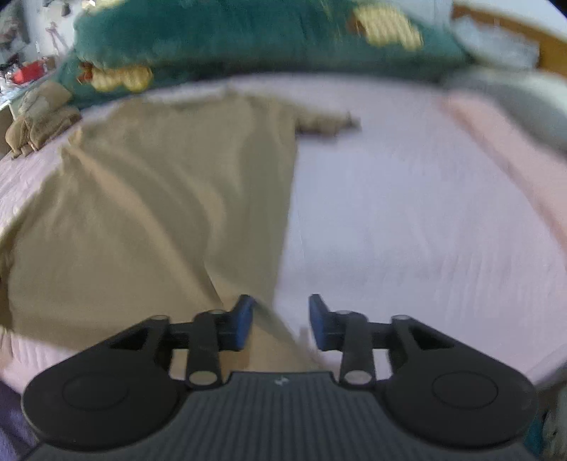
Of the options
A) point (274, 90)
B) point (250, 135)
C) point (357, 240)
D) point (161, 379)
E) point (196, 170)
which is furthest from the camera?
point (274, 90)

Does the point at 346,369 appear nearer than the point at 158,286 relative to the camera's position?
Yes

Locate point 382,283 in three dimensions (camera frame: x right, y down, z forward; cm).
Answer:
(10.1, 4.5, 24.1)

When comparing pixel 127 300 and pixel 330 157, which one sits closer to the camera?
pixel 127 300

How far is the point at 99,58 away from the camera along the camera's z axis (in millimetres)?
476

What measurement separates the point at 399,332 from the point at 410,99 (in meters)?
0.709

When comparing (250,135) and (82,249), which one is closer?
(82,249)

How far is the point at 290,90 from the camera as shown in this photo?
569 millimetres

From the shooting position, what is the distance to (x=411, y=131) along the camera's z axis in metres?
0.451

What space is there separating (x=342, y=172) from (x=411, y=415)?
0.343 m

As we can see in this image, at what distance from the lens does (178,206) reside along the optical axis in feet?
0.957

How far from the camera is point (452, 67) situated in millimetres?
625

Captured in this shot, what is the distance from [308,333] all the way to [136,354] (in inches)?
6.39

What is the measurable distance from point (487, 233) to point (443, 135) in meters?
0.279

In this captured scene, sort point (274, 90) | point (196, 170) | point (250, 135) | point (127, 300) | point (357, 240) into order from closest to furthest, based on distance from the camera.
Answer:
1. point (127, 300)
2. point (357, 240)
3. point (196, 170)
4. point (250, 135)
5. point (274, 90)

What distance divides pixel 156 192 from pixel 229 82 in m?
0.481

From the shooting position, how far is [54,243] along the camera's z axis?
26.0 cm

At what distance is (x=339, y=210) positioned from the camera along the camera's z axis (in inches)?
11.99

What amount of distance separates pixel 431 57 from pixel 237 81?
2.045 feet

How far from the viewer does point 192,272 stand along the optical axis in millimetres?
245

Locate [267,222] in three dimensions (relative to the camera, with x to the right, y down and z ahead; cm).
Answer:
(-1.2, -1.6, 29.0)

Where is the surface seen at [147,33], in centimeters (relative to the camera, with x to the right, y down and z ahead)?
(-34.0, -53.0, 46.9)

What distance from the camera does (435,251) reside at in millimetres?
263
